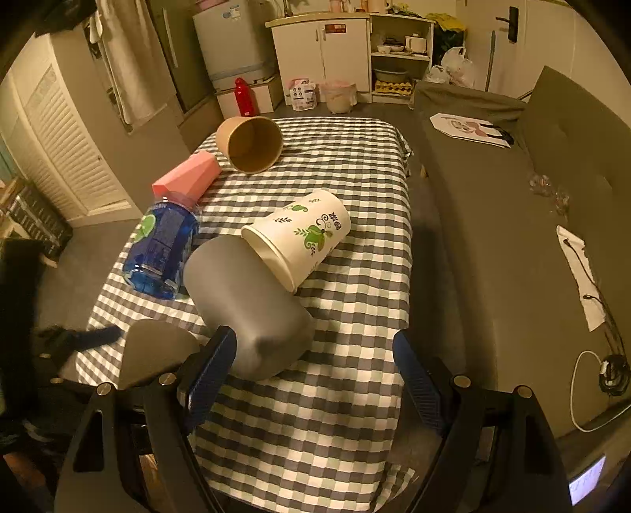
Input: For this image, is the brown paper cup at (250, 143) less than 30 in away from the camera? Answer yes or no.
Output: yes
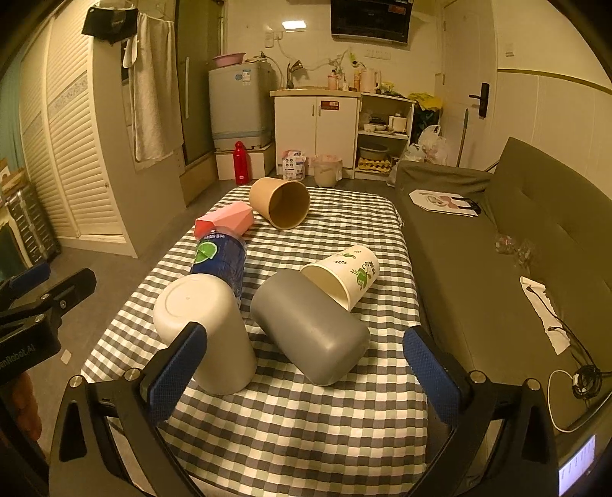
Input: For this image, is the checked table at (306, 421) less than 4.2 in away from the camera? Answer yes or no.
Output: no
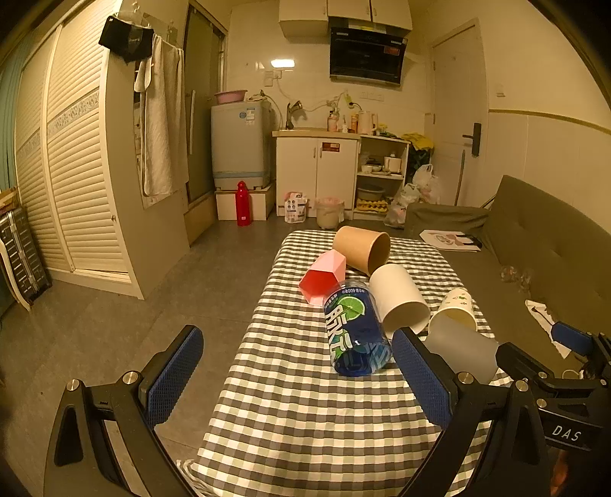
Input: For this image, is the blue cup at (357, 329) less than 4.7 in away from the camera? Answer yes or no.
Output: no
